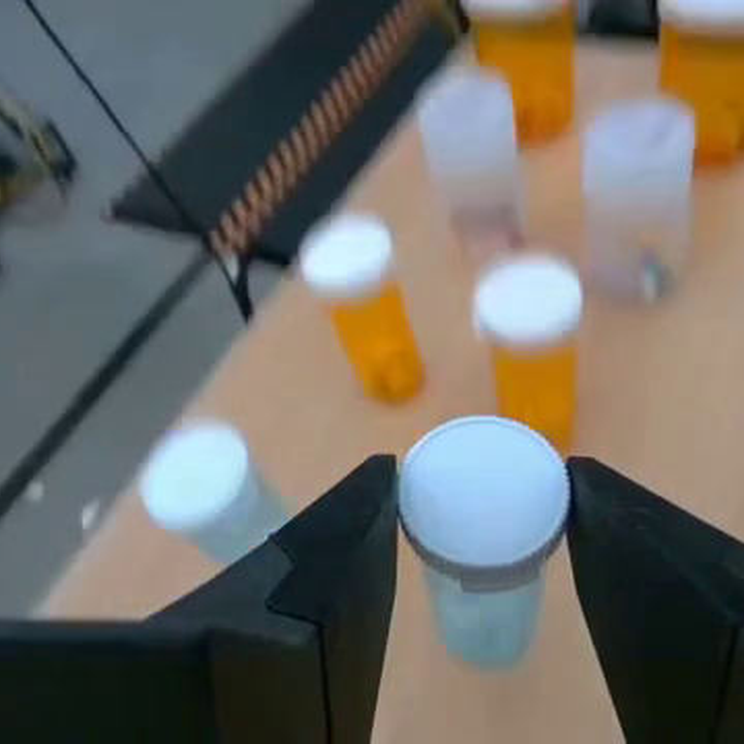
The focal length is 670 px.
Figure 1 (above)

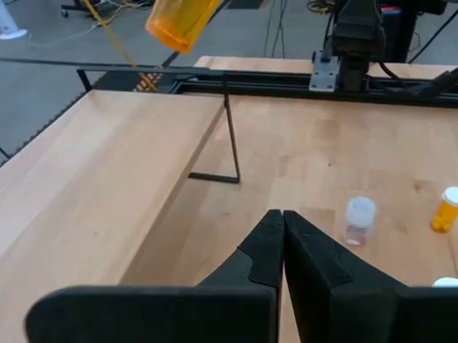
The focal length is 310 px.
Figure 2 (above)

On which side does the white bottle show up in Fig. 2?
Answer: right
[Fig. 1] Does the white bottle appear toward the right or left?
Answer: right
